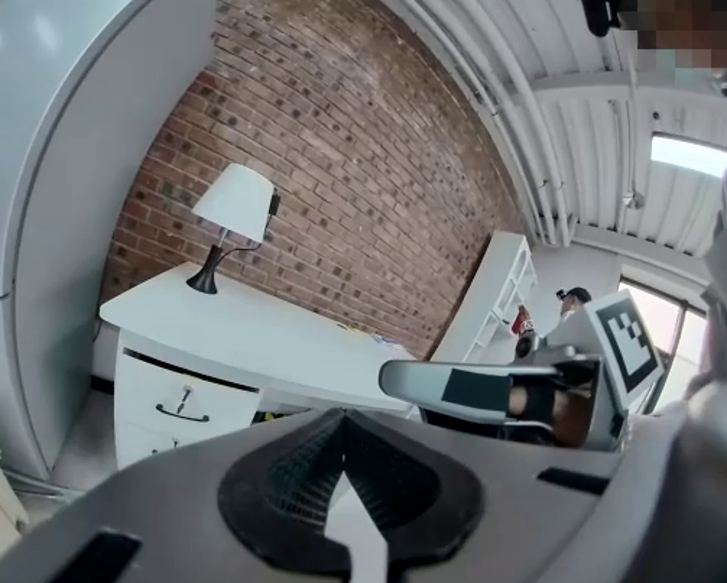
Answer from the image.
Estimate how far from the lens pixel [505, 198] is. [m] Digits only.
1.832

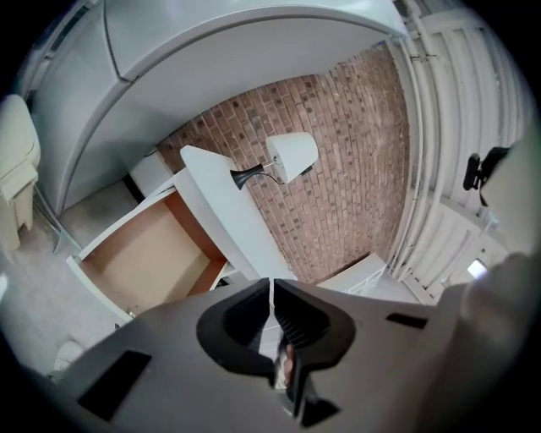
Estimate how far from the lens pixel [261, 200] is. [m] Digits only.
0.915

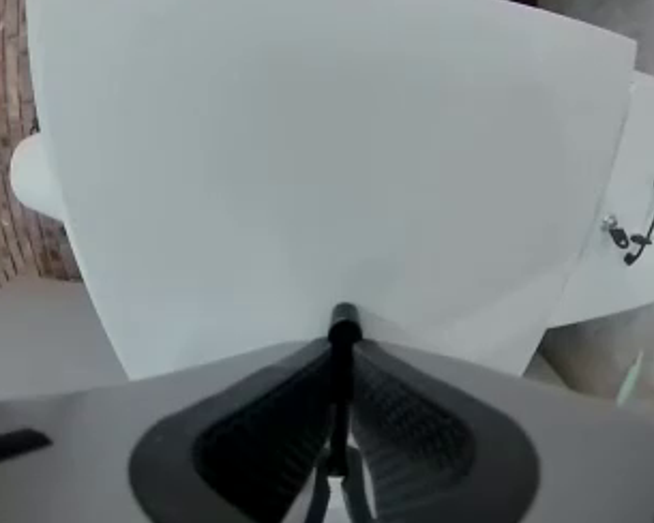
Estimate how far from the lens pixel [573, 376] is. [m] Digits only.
0.602

